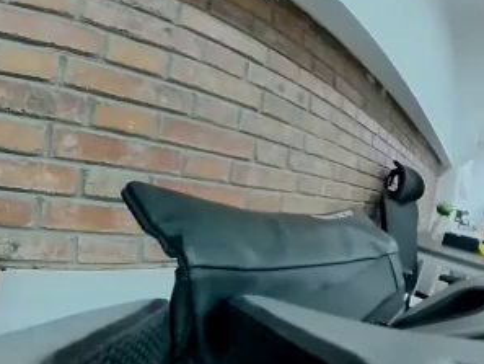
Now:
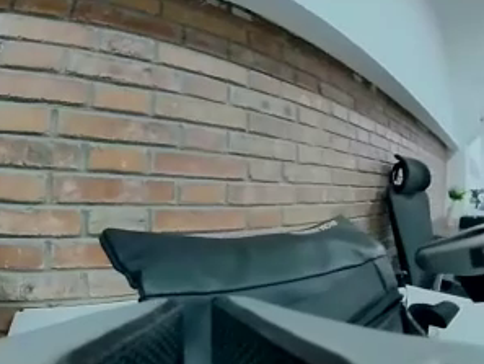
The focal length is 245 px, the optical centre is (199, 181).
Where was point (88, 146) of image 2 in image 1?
[95, 100]
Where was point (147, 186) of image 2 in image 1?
[151, 152]
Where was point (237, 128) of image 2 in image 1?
[250, 106]
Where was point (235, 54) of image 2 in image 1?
[258, 31]
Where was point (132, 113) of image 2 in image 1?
[146, 72]
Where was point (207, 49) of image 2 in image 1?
[231, 20]
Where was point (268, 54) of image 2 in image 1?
[289, 37]
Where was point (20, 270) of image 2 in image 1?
[6, 225]
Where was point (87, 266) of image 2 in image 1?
[79, 229]
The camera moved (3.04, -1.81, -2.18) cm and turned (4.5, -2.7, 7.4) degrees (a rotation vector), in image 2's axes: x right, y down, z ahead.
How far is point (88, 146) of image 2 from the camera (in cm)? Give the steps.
Match in image 1: (95, 100)
Lens distortion: too large to triangulate
Estimated depth: about 41.4 cm
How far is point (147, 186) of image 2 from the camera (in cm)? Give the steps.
Match in image 1: (151, 152)
Lens distortion: small
With the camera's turn undone = (151, 152) rotated by (-4.5, 2.7, -7.4) degrees = (161, 177)
Disparity in x = 161 - 147 = 14 px
Pixels from centre = 161 - 199 = -38 px
Depth = (focal length * move right - pixels from centre * move ahead) / disparity = (245 * 3.04 - (-38) * (-2.18)) / 14 = (744.8 - 82.84) / 14 = 661.96 / 14 = 47.3 cm
